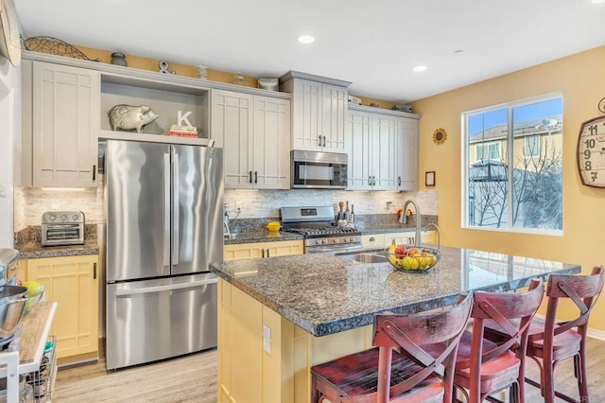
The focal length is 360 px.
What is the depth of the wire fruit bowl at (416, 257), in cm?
195.5
